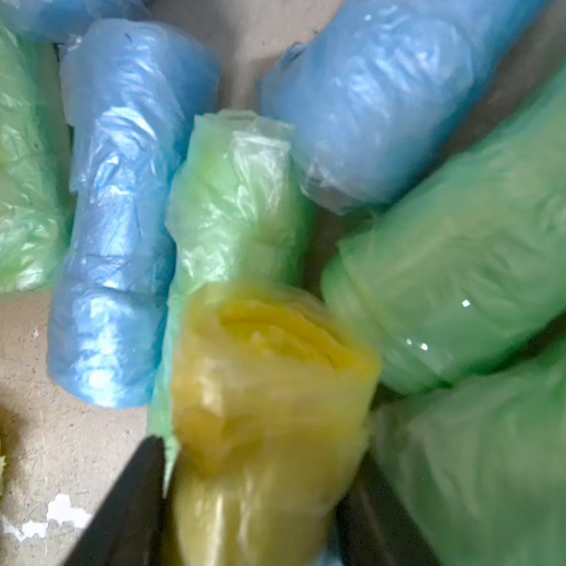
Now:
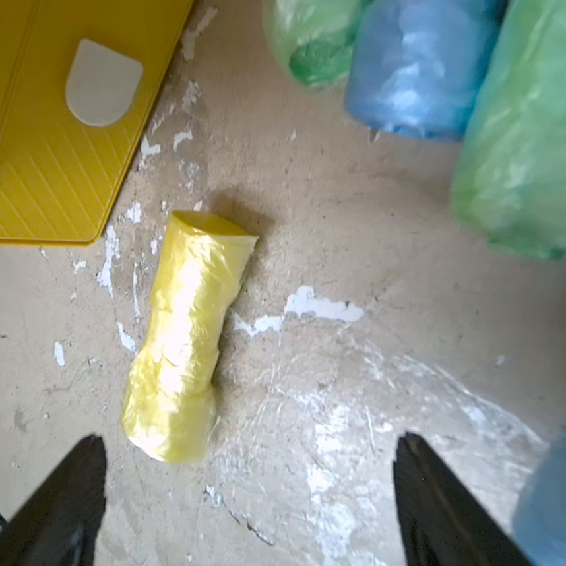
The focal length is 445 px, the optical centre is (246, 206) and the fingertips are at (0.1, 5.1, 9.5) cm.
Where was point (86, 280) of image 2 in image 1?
out of view
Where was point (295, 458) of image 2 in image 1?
out of view
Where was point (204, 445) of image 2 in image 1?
out of view
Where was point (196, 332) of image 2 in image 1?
out of view
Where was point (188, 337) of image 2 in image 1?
out of view
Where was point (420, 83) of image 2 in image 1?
[100, 375]
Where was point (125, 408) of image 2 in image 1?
out of view
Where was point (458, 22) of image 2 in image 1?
[128, 311]
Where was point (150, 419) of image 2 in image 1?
out of view
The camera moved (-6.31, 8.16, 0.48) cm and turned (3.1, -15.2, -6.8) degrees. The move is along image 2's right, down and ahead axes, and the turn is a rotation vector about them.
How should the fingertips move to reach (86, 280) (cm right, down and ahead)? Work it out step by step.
In image 1: out of view, so can't triangulate
Depth: about 29.3 cm
Right of the camera: about -10.5 cm
Down from the camera: about 4.5 cm
Offset = (right, down, depth) - fingertips = (-10.5, 4.5, 29.3) - (0.1, 5.1, 9.5) = (-10.6, -0.6, 19.8) cm
Would closing now pinch that exact spot? no
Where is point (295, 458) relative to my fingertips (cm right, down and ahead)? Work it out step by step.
In image 1: out of view, so can't triangulate
Depth: about 17.9 cm
Right of the camera: about 2.0 cm
Down from the camera: about 9.4 cm
Offset = (right, down, depth) - fingertips = (2.0, 9.4, 17.9) - (0.1, 5.1, 9.5) = (1.9, 4.3, 8.4) cm
Would closing now pinch that exact spot? no
